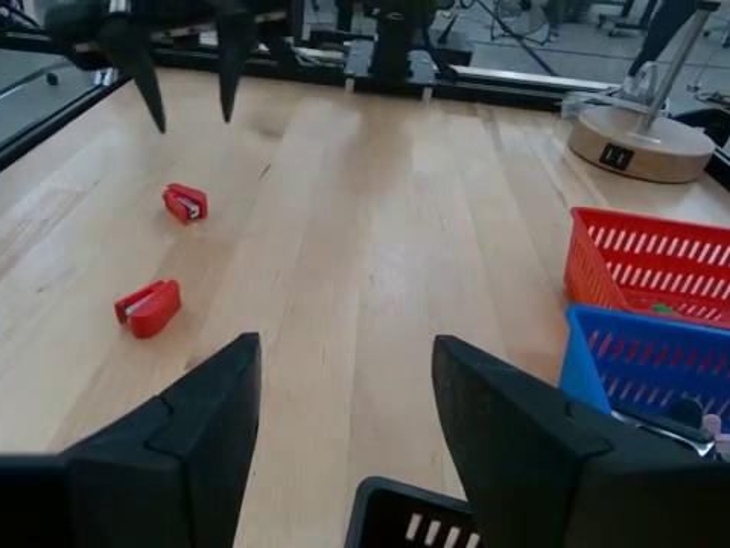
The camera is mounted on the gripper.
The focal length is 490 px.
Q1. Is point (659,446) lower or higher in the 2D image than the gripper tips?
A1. Lower.

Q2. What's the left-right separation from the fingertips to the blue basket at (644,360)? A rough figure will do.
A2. Right by 17 cm.

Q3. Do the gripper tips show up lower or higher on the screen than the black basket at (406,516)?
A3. Higher.

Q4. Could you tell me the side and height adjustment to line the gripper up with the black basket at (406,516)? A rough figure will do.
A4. Right by 3 cm and down by 8 cm.

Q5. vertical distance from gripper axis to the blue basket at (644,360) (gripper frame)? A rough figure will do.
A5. Down by 8 cm.

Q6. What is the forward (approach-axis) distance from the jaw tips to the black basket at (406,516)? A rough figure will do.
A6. About 3 cm.

